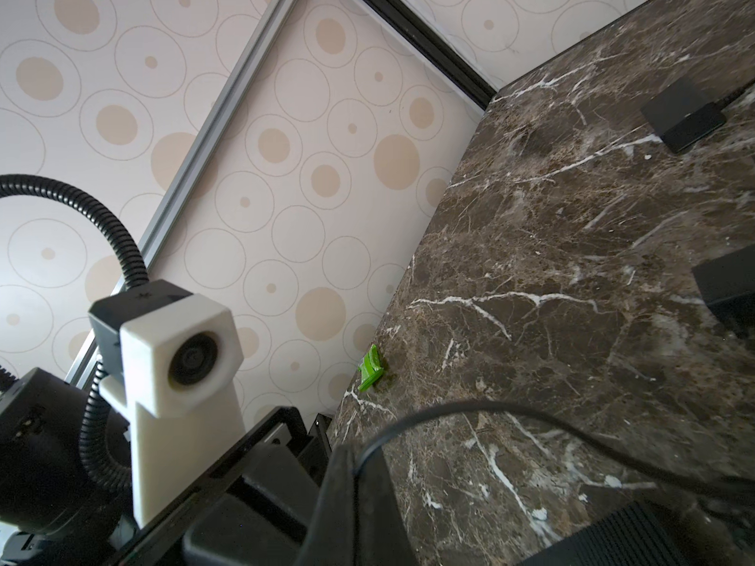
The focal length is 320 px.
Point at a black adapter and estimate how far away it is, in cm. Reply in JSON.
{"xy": [684, 116], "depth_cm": 25.8}
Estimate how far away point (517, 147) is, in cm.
49.4
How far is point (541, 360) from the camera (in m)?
0.30
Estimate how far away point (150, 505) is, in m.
0.13
